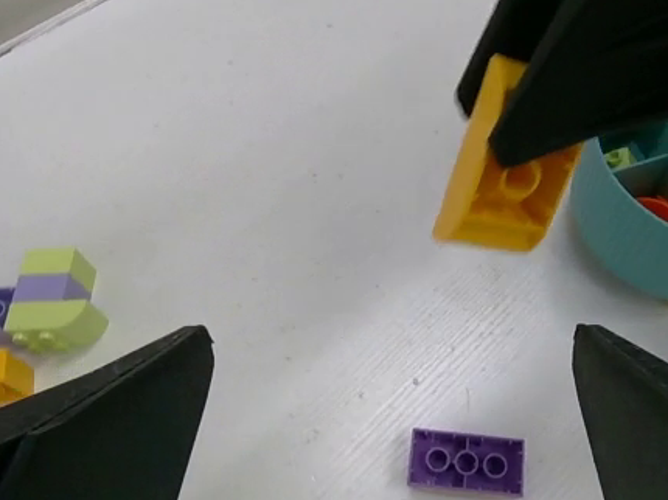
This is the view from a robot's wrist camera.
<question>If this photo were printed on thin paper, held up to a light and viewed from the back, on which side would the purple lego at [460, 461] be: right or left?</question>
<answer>left</answer>
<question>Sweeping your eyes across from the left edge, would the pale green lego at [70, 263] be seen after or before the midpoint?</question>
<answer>before</answer>
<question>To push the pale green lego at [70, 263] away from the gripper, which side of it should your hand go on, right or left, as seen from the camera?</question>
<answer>right</answer>
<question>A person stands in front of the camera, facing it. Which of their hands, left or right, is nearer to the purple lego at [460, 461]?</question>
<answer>left</answer>
